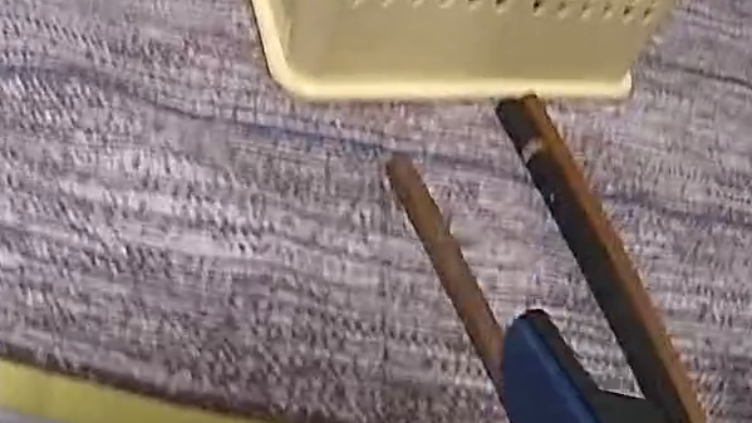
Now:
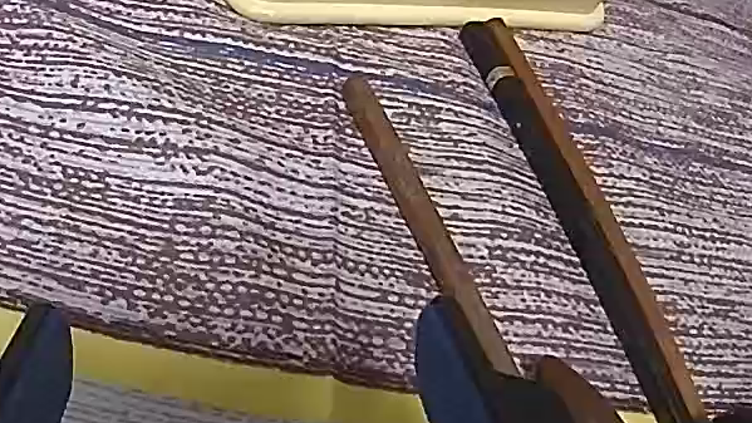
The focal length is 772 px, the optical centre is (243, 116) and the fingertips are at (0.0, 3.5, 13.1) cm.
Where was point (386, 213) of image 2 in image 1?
[429, 285]
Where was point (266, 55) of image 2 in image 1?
[315, 135]
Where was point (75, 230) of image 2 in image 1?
[141, 305]
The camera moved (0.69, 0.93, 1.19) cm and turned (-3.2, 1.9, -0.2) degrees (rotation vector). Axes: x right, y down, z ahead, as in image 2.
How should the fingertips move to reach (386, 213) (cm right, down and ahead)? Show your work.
Same point in image 1: (429, 285)
Lens distortion: too large to triangulate
Depth ≈ 18.0 cm
Right of the camera = (x - centre x) × depth / focal length = (386 - 243) × 18.0 / 772 = 3.3 cm
Down from the camera = (y - centre y) × depth / focal length = (213 - 116) × 18.0 / 772 = 2.3 cm
Offset = (right, down, depth) - fingertips = (3.3, 2.3, 18.0) - (0.0, 3.5, 13.1) = (3.3, -1.2, 4.9) cm
Between the fingers? no
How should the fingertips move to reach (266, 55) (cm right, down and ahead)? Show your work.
Same point in image 1: (315, 135)
Lens distortion: small
With the camera's turn undone = (315, 135) rotated by (3.2, -1.9, 0.2) degrees = (289, 92)
Disparity in y = 92 - 55 = 37 px
Pixels from centre = 92 - 116 = -24 px
Depth = (focal length × move down - pixels from centre × move ahead) / disparity = (772 × 0.93 - (-24) × 1.19) / 37 = (717.96 - (-28.56)) / 37 = 746.52 / 37 = 20.2 cm
Right of the camera = (x - centre x) × depth / focal length = (266 - 243) × 20.2 / 772 = 0.6 cm
Down from the camera = (y - centre y) × depth / focal length = (55 - 116) × 20.2 / 772 = -1.6 cm
Offset = (right, down, depth) - fingertips = (0.6, -1.6, 20.2) - (0.0, 3.5, 13.1) = (0.6, -5.1, 7.1) cm
Between the fingers? no
